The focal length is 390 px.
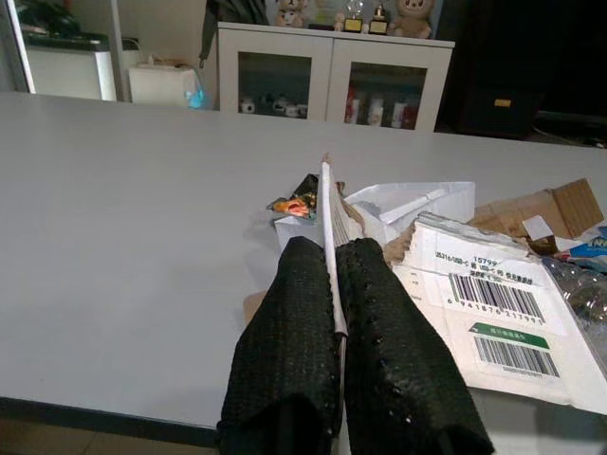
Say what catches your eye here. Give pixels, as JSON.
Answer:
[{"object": "white glass-door cabinet", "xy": [331, 77]}]

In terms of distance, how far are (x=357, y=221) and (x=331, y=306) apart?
0.063 meters

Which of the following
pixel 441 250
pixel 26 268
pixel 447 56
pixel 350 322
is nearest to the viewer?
pixel 350 322

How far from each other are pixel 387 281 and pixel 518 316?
0.340 feet

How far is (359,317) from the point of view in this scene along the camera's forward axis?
0.227 ft

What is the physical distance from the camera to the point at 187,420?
18.0 cm

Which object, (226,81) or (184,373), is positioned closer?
(184,373)

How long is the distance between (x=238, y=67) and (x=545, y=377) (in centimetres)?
120.2

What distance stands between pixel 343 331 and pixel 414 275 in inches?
3.68

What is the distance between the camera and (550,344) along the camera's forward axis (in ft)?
0.455

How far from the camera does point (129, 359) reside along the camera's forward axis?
0.209 m

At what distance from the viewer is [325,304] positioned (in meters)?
0.071

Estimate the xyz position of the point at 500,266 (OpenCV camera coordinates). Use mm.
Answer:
(92, 20, 175)

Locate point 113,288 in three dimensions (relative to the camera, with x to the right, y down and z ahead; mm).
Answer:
(-125, 43, 258)

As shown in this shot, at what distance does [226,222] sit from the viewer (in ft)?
1.163

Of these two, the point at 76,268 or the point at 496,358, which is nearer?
the point at 496,358

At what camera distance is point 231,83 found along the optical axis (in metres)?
1.190

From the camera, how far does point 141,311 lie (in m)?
0.241
